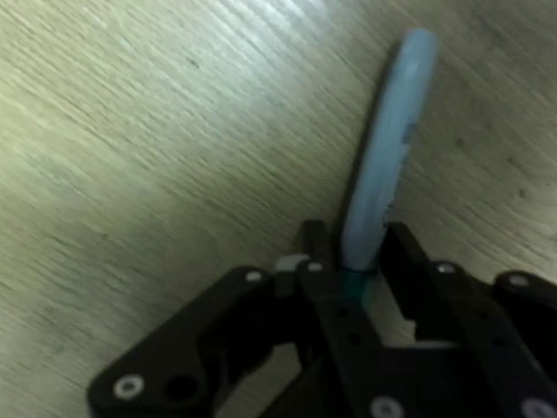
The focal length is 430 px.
[request] Distance of pixel [451, 31] from camera < 5 inches? (yes/no)
[reply] No
[request] How far off is pixel [152, 285] from pixel [545, 161] (inches)?
[reply] Approx. 6.7 inches
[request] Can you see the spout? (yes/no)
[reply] No
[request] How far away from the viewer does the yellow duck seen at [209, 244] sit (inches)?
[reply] No yellow duck visible
